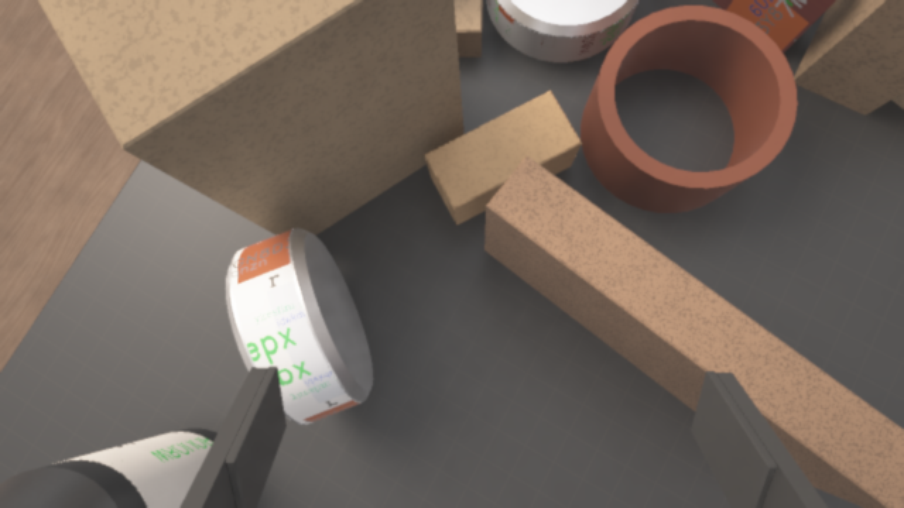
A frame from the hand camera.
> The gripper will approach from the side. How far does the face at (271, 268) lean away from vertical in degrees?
61°.
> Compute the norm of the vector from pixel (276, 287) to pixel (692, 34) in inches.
9.2 inches.
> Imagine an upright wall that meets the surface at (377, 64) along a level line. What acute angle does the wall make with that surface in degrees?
0°.
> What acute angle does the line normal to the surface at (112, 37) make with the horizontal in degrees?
90°.
